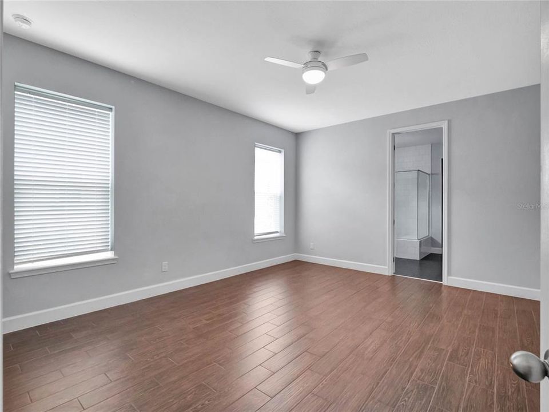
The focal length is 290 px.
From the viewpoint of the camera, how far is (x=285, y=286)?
4.24m

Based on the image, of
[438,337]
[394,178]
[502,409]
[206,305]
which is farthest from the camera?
[394,178]

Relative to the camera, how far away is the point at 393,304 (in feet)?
11.6

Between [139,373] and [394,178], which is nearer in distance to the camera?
[139,373]

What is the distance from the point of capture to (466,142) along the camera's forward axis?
420 centimetres

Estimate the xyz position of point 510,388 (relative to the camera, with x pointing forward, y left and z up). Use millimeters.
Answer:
(1980, -1631, -1265)

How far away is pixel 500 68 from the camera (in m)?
3.27

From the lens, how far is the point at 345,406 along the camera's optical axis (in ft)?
5.95

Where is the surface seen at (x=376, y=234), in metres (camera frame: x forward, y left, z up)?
(5.09, -1.80, -0.52)

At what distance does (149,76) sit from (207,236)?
232 centimetres

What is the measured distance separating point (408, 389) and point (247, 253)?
3.45m

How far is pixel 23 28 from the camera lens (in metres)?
2.56

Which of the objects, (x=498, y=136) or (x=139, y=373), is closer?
(x=139, y=373)

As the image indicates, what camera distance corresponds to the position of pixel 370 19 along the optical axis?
2.45m

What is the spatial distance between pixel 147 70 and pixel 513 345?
467 centimetres

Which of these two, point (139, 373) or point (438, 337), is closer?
point (139, 373)

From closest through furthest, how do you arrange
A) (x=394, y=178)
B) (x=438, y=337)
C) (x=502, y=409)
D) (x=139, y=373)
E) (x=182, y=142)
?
(x=502, y=409)
(x=139, y=373)
(x=438, y=337)
(x=182, y=142)
(x=394, y=178)

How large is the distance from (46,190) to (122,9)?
1.90m

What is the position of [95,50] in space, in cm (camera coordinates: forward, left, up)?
(295, 184, 160)

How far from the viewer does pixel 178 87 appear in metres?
3.88

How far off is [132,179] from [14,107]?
1251 millimetres

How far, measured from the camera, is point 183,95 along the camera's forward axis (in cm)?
410

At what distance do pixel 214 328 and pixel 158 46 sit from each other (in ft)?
9.42
